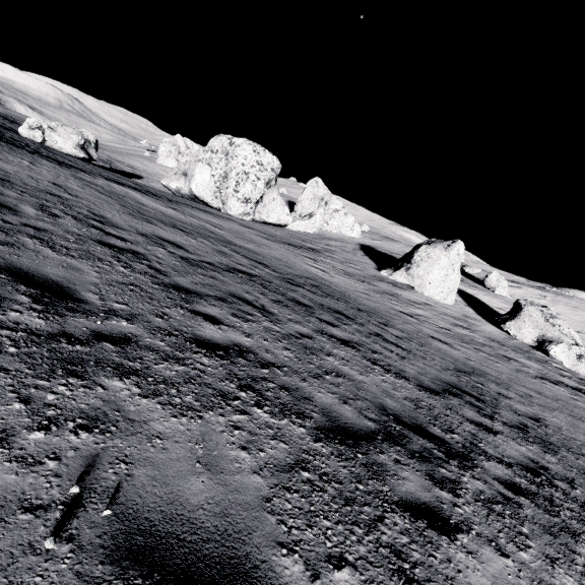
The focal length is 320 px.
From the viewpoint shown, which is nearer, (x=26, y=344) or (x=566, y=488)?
(x=26, y=344)

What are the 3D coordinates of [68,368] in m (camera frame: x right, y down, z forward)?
(-2.12, 0.71, 3.05)

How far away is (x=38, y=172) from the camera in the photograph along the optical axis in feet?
37.7

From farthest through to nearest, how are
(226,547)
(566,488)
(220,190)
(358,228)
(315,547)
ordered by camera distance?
1. (358,228)
2. (220,190)
3. (566,488)
4. (315,547)
5. (226,547)

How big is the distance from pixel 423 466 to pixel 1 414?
4435 mm

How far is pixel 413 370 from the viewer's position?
8.38 m

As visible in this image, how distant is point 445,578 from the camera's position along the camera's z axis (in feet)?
9.05

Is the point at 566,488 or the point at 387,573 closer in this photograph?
the point at 387,573

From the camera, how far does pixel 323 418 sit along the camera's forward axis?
14.0 feet

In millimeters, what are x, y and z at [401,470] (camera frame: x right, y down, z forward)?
(1288, 2101, 3954)

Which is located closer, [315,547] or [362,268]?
[315,547]

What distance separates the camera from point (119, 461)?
2.40 m

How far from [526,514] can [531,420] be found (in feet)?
18.4

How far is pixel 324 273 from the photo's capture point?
18198mm

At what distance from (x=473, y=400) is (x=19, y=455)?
29.0 ft

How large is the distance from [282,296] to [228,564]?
7.75 metres

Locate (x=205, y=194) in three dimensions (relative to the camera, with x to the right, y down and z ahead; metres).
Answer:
(-8.51, -9.64, 31.29)

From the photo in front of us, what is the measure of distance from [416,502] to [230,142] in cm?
3264

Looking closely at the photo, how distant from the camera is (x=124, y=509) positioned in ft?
6.92

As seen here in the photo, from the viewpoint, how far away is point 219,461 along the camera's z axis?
2.83m

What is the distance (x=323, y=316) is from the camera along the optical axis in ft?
31.2

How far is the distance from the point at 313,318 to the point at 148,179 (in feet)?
169

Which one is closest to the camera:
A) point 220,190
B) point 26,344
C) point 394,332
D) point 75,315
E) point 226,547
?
point 226,547
